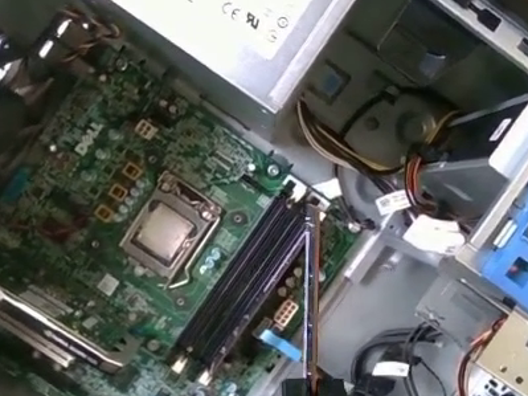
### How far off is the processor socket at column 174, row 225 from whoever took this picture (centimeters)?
about 38 cm

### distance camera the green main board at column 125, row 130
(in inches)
about 15 in

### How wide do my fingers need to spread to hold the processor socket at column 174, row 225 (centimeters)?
about 5 cm

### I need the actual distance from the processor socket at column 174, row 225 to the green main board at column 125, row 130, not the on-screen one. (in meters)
about 0.08 m

